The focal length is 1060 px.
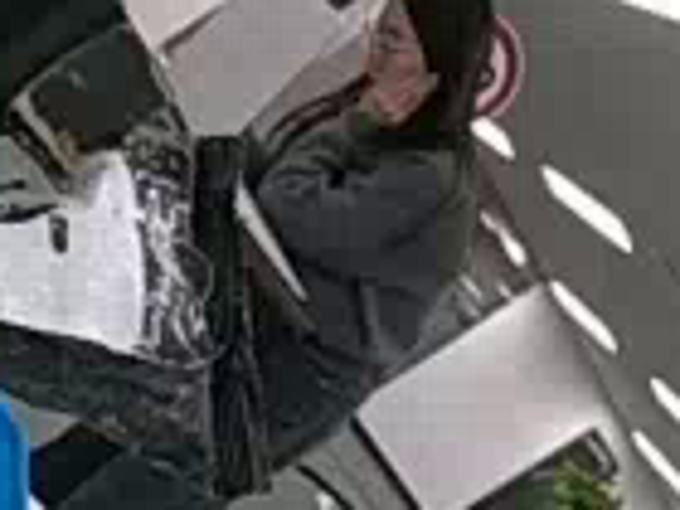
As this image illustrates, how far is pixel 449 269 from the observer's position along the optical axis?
1.70 metres

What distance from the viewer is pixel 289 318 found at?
138.0 centimetres

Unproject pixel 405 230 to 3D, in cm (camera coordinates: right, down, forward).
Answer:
(10.0, -3.8, 164.3)

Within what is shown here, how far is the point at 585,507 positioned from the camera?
7.88m

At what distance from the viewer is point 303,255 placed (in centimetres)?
165.2

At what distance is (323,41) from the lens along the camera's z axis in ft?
4.33

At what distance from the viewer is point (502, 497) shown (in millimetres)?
8460

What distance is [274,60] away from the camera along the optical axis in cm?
135.1

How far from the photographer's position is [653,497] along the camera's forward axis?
8.03 meters

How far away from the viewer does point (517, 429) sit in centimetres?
845.1
